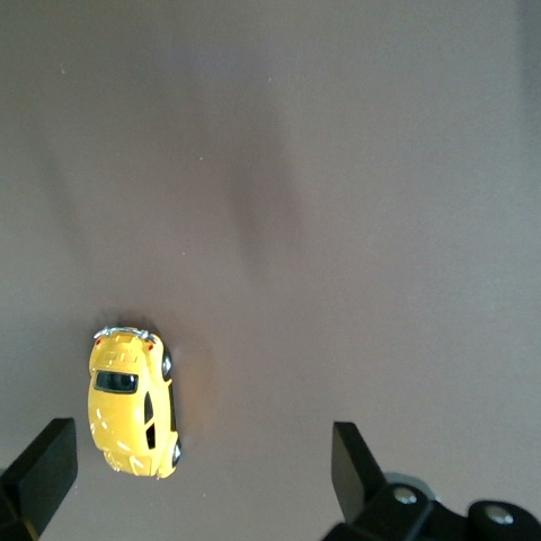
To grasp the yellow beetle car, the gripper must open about 5.0cm.
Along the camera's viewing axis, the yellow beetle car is 24.3cm out.
